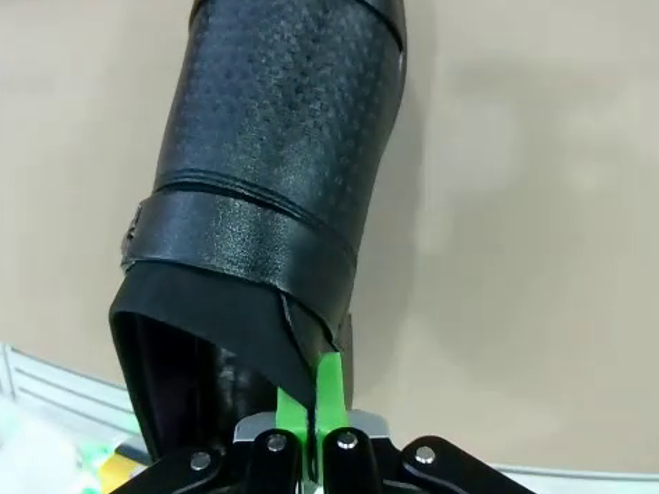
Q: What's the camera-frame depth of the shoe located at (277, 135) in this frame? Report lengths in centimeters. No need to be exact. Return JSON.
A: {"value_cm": 13}
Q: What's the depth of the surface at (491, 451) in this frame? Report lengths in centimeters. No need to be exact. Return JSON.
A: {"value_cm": 28}
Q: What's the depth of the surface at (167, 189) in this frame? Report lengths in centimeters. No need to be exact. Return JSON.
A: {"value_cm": 13}
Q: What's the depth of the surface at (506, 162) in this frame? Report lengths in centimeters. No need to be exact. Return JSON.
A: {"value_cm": 24}
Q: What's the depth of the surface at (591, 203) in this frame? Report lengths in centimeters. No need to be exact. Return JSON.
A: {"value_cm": 23}
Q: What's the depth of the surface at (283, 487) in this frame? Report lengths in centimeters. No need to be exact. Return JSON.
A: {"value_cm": 9}
